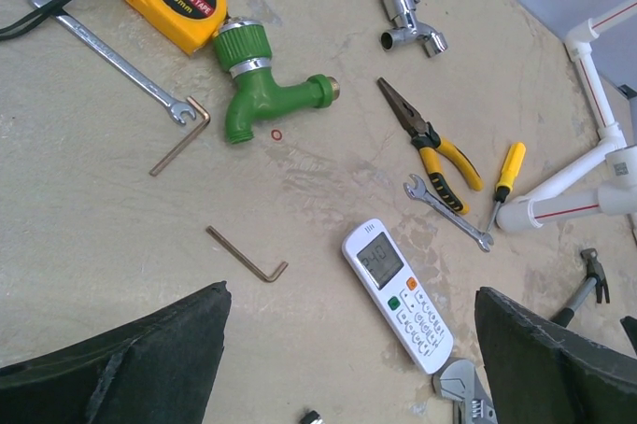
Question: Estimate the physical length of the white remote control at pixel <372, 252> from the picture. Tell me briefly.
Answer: Best guess, 14.5 cm.

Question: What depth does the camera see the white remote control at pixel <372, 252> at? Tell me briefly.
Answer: About 33.1 cm.

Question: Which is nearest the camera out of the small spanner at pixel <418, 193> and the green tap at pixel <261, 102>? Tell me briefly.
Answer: Should be the green tap.

